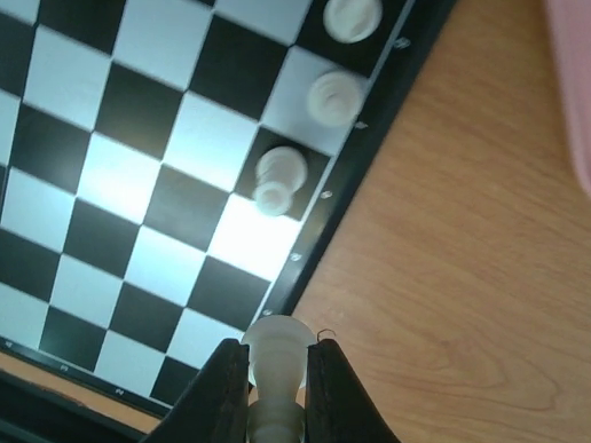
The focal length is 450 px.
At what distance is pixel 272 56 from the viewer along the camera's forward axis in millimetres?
165

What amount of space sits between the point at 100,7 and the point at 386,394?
22.5 centimetres

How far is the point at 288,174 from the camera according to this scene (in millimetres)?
175

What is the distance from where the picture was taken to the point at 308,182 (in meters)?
0.183

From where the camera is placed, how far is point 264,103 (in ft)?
0.563

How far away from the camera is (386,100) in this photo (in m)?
0.169

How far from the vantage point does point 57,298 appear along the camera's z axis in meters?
0.216

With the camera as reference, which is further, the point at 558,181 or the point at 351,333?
the point at 351,333

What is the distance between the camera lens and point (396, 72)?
165 mm

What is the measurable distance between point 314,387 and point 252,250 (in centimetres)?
12.6

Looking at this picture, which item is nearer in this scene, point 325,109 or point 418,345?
point 325,109

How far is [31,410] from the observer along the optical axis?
280mm

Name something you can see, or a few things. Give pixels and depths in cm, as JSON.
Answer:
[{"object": "board", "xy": [57, 80], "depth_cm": 17.4}]

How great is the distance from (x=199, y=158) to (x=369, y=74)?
7.4 cm

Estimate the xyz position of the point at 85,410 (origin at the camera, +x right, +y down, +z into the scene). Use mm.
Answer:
(-130, 116, 273)

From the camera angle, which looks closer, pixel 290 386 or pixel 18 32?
pixel 290 386

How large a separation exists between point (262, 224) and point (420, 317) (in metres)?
0.093

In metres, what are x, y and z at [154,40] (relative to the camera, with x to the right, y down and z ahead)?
(-0.054, -0.069, 0.166)
